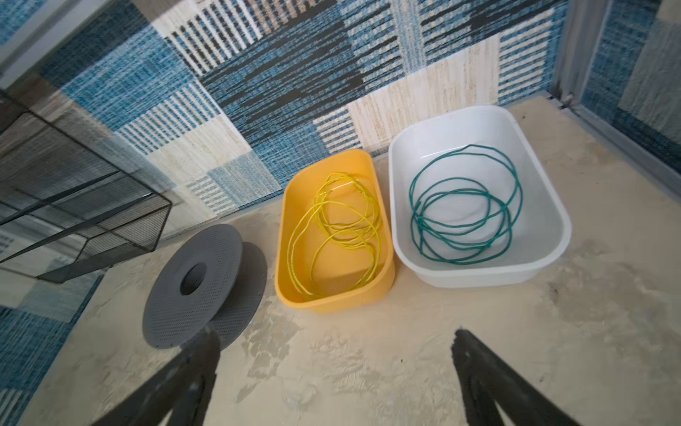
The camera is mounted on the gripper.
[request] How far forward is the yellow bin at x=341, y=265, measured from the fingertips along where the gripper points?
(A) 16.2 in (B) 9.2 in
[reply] B
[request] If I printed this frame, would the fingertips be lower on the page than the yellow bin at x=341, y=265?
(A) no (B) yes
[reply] B
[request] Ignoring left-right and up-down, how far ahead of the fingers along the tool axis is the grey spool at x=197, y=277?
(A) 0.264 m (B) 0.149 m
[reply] A
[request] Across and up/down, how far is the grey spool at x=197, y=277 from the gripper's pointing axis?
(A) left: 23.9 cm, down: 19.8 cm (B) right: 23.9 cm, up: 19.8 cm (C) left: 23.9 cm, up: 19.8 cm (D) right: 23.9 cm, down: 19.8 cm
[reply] A
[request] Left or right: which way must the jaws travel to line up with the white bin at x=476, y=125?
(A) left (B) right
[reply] B
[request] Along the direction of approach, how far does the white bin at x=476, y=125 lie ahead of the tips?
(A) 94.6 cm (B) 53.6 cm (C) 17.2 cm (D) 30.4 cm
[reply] D
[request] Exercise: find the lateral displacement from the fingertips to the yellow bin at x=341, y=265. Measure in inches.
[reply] right: 0.4 in
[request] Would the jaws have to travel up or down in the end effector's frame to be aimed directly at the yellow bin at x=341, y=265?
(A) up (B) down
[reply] B
